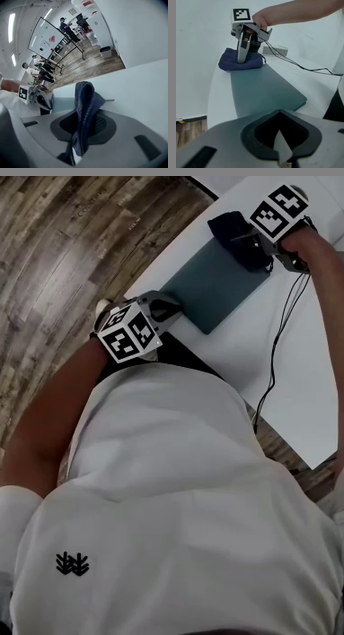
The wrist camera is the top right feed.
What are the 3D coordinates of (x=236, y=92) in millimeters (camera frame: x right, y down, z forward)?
(-52, 19, 153)

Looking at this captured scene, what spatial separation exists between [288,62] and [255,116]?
37.9cm

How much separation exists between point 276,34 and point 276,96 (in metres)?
0.59

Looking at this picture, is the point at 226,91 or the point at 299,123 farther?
the point at 226,91

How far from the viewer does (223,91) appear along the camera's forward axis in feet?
0.51

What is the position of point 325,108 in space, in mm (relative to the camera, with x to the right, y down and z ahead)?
(170, 73, 119)

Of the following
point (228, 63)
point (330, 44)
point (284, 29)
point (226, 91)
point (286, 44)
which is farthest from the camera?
point (330, 44)

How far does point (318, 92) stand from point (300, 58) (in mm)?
489

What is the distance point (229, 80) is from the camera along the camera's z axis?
7.39 inches

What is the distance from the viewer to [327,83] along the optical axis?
224 mm

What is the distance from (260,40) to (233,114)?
0.774ft

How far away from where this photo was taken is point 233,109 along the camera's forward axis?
0.14m

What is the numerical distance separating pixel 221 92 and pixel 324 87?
0.34 meters

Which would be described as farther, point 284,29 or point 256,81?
point 284,29

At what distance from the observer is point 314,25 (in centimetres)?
51.5

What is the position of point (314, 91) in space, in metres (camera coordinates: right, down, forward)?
(0.176, 0.029, 0.172)

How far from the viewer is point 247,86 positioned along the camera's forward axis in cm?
16.3

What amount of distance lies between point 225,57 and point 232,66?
0.04m

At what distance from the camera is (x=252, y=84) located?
0.17 metres

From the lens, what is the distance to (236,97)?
14.5 centimetres

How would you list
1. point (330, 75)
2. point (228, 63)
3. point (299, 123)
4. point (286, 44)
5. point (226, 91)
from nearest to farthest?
point (299, 123), point (226, 91), point (228, 63), point (330, 75), point (286, 44)

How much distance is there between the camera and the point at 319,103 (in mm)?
131

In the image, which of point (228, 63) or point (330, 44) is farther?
point (330, 44)
